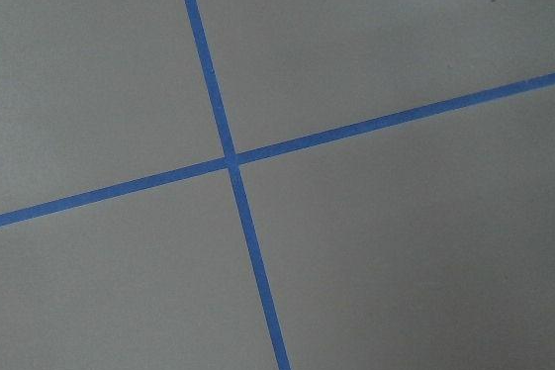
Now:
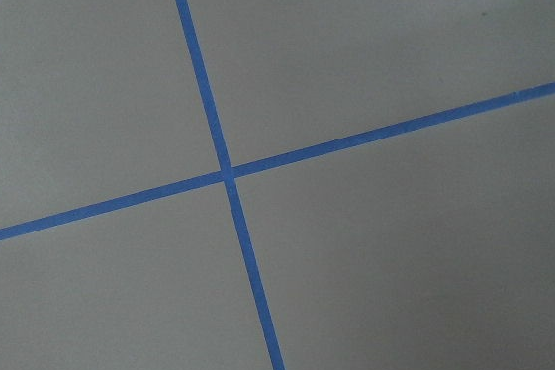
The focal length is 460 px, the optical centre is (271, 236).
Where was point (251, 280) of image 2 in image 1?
[255, 268]
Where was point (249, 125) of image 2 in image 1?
[254, 111]
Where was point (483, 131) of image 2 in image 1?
[491, 119]
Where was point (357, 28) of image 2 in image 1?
[365, 13]
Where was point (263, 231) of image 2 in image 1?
[267, 219]
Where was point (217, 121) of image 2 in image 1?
[221, 106]
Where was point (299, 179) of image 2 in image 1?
[304, 166]
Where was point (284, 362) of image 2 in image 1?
[287, 351]
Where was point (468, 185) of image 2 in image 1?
[475, 174]
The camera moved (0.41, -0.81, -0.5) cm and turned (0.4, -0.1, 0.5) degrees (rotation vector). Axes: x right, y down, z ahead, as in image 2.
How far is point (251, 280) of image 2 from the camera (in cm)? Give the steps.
Same point in image 1: (255, 268)
Lens distortion: small
Corrected for the turn = (255, 268) rotated by (-0.4, 0.1, -0.5) degrees = (256, 271)
Parallax in y = 271 − 280 = -9 px, too small to triangulate
Depth ≈ 41.0 cm
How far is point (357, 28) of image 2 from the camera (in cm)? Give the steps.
Same point in image 1: (365, 13)
Lens distortion: small
Corrected for the turn = (365, 13) rotated by (-0.4, 0.1, -0.5) degrees = (364, 16)
Parallax in y = 16 − 28 = -12 px
Pixels from centre = 16 − 236 = -220 px
Depth = (focal length × move down − pixels from centre × move ahead) / parallax = (460 × (-0.81) − (-220) × (-0.5)) / (-12) = (-372.6 − 110) / (-12) = -482.6 / (-12) = 40.2 cm
